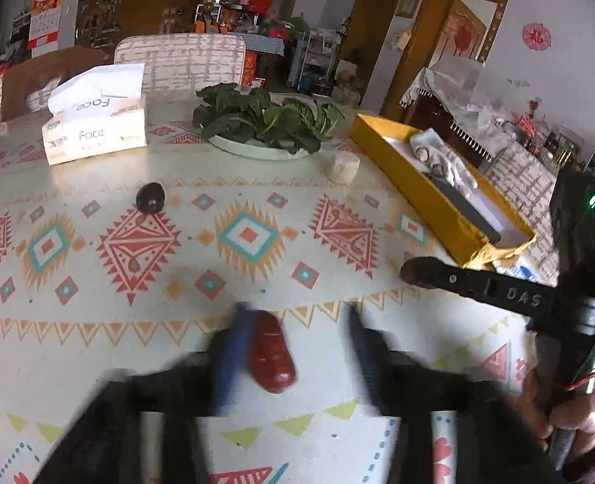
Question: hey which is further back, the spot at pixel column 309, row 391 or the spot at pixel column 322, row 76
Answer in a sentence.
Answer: Seen from the camera, of the spot at pixel column 309, row 391 and the spot at pixel column 322, row 76 the further one is the spot at pixel column 322, row 76.

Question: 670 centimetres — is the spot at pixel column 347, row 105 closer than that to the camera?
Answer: Yes

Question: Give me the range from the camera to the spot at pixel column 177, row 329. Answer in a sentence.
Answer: The distance between the lens and the spot at pixel column 177, row 329 is 13.9 centimetres.

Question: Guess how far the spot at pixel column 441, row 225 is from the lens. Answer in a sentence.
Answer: The estimated depth of the spot at pixel column 441, row 225 from the camera is 26.2 centimetres.

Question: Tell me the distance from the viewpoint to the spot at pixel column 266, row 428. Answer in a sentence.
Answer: The spot at pixel column 266, row 428 lies at roughly 11.3 centimetres from the camera.

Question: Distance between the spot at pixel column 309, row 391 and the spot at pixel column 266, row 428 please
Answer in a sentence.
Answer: From the spot at pixel column 309, row 391 to the spot at pixel column 266, row 428 it is 3.4 centimetres.

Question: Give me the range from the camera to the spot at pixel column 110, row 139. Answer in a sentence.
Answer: The range from the camera to the spot at pixel column 110, row 139 is 22.4 centimetres.

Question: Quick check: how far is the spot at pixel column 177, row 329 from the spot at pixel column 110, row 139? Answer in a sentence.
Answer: The distance separating the spot at pixel column 177, row 329 and the spot at pixel column 110, row 139 is roughly 23.4 centimetres.

